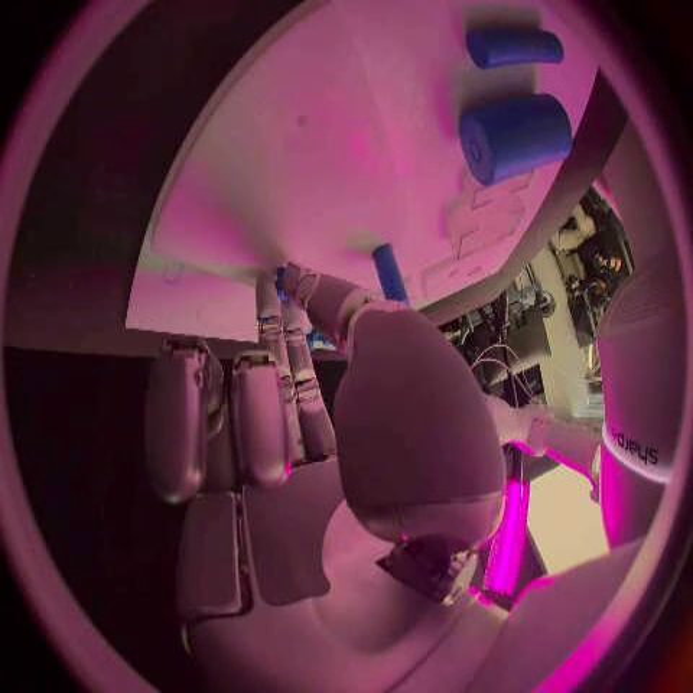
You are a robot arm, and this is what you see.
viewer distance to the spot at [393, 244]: 150 millimeters
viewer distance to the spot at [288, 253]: 124 millimeters
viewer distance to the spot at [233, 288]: 135 millimeters
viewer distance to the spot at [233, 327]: 195 millimeters
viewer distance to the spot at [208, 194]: 67 millimeters
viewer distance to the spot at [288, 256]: 126 millimeters
